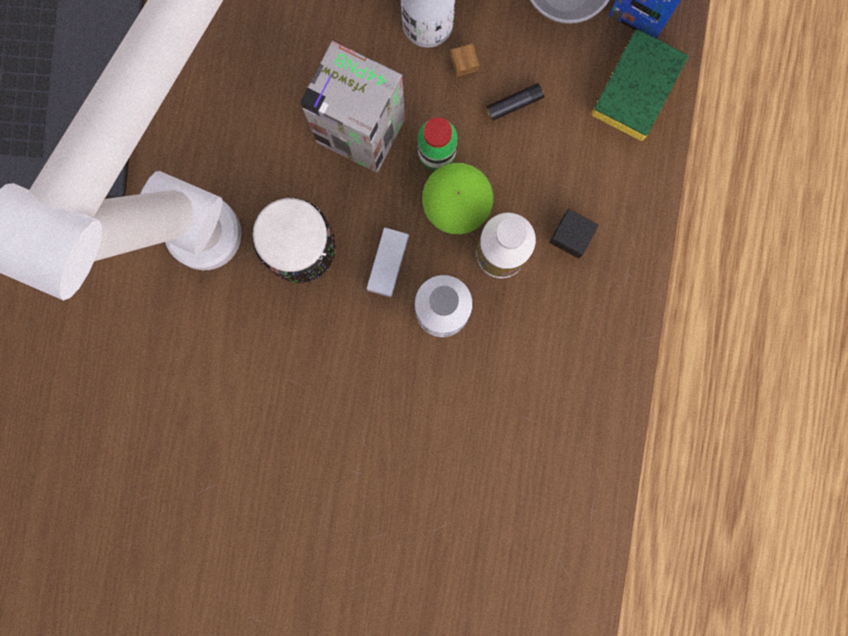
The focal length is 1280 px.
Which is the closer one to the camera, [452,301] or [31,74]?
[452,301]

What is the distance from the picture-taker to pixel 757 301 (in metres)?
2.393

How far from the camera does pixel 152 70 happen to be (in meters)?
0.961

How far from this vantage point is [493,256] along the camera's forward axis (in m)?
1.315

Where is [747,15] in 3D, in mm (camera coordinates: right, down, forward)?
(613, -574, 2428)

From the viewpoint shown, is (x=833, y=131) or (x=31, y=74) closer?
(x=31, y=74)

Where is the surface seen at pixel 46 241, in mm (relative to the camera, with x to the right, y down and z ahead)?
(-264, -54, 898)

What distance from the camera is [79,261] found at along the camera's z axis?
92.6cm

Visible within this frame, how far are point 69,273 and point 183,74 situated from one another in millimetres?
601

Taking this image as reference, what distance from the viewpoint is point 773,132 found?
2.414 meters

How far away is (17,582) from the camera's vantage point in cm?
142.5

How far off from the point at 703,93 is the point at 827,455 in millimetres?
713

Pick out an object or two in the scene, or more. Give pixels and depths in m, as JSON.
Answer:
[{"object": "sponge", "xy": [639, 84], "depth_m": 1.427}, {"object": "block", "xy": [464, 60], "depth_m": 1.436}]

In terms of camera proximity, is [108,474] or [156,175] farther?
[108,474]

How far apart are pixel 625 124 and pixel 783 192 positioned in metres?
1.081

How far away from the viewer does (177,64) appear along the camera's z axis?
98.0 cm

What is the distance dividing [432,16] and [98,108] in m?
0.505

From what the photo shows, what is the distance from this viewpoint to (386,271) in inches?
56.07
